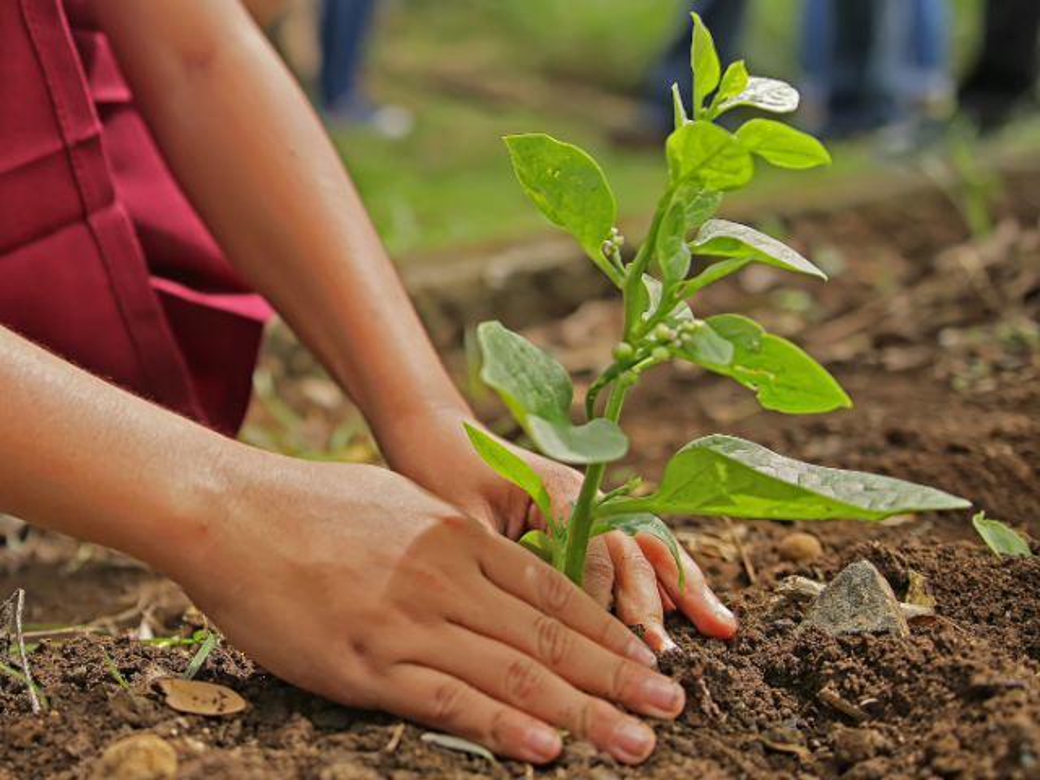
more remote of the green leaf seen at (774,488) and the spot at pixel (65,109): spot at pixel (65,109)
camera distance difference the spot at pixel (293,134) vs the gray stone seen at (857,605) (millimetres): 118
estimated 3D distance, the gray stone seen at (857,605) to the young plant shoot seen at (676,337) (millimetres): 141
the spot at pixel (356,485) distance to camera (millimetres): 541
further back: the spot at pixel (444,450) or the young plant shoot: spot at pixel (444,450)
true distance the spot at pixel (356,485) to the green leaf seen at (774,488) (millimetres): 143
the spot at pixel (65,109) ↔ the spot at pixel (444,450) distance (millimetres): 234
